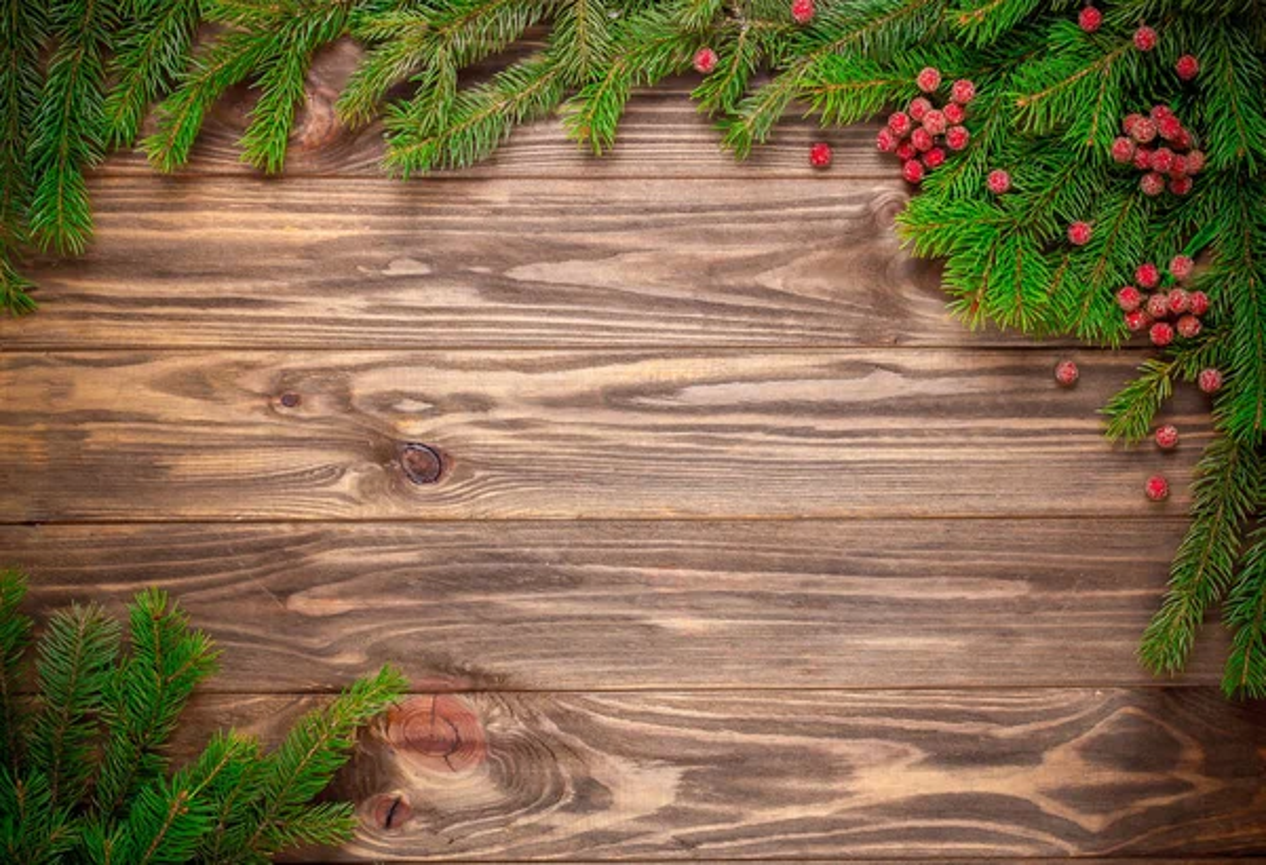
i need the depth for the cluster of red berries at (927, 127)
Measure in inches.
About 33.7 in
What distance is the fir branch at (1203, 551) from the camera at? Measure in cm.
About 88.1 cm
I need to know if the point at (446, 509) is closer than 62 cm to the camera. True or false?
False
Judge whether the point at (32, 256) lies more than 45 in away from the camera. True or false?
False
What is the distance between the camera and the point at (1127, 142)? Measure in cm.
About 83.8 cm
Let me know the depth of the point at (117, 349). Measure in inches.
About 35.0 in
